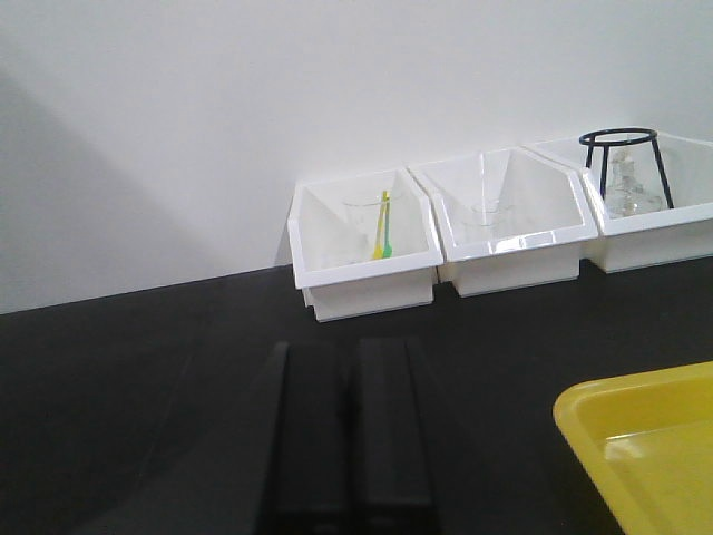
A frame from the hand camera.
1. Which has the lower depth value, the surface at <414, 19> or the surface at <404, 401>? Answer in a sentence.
Between the surface at <414, 19> and the surface at <404, 401>, the one more in the foreground is the surface at <404, 401>.
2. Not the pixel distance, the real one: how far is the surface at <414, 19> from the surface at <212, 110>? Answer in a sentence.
The vector from the surface at <414, 19> to the surface at <212, 110> has a length of 286 millimetres.
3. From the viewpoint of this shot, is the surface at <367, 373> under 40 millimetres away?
No
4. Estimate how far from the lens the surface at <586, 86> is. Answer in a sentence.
The surface at <586, 86> sits 740 millimetres from the camera.
